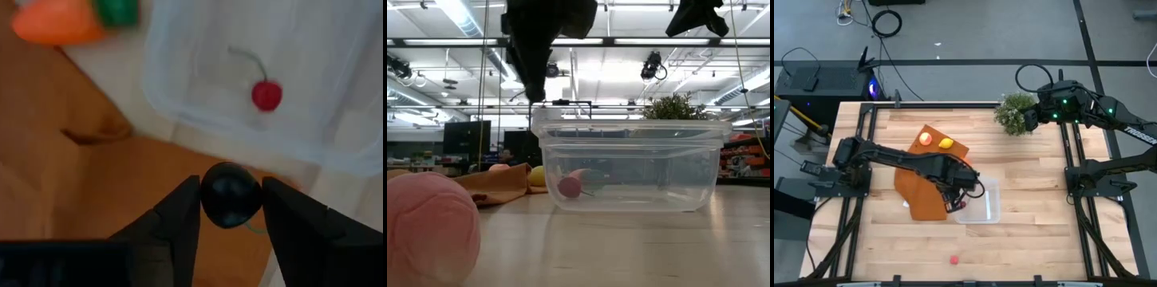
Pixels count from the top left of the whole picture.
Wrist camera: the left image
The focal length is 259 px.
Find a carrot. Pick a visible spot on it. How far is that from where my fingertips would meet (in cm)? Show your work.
Where the fingertips would meet: at (232, 191), depth ≈ 11.0 cm
Carrot: at (63, 19), depth ≈ 17.4 cm
Forward = object depth - fingertip depth = 17.4 - 11.0 = 6.4 cm
Right of the fingertips ≈ -10.9 cm
Down from the fingertips ≈ -10.5 cm
Distance = sqrt(forward^2 + right^2 + down^2) = sqrt(6.4^2 + (-10.9)^2 + (-10.5)^2) = 16.4 cm
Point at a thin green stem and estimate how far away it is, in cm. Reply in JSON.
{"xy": [252, 230], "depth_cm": 24.4}
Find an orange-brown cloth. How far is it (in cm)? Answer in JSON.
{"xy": [71, 183], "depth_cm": 20.0}
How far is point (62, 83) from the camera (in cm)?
21.4
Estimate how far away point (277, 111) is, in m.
0.224
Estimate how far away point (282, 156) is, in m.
0.233
